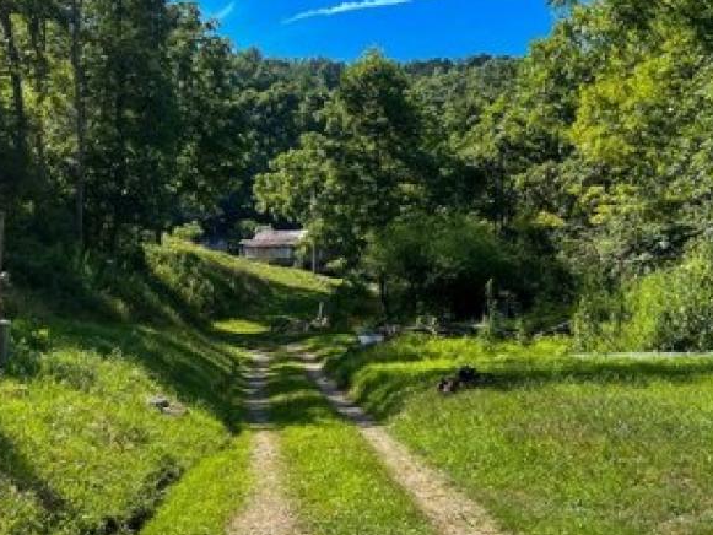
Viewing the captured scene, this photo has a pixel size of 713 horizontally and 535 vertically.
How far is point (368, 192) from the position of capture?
4928 centimetres

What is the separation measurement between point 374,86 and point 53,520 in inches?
1680

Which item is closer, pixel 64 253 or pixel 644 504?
pixel 644 504

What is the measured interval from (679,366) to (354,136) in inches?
1283

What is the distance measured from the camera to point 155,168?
43219mm

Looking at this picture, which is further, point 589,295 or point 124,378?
point 589,295

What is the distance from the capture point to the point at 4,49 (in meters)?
37.4

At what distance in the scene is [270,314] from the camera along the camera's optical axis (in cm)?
5491

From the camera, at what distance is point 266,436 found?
57.7 feet

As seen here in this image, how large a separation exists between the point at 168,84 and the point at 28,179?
514 inches

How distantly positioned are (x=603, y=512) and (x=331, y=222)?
40.2 meters

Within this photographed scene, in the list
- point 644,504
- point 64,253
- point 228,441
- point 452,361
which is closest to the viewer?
point 644,504

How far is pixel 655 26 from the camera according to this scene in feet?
71.2

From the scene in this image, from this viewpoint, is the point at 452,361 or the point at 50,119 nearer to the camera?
the point at 452,361

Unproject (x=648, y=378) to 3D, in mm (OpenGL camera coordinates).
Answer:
(6348, -2414, -18499)

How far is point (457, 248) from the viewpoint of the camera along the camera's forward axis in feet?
126

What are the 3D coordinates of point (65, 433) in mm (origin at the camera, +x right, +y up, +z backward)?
(-4172, -2417, -12838)

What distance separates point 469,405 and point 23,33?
32395 millimetres

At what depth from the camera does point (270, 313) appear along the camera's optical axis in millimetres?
55454

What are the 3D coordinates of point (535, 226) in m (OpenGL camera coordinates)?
(9.71, 2.18, -46.82)

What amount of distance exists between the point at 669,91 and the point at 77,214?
24221mm

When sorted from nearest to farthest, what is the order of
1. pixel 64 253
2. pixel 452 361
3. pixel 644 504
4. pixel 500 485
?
pixel 644 504
pixel 500 485
pixel 452 361
pixel 64 253

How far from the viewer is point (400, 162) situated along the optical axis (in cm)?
4975
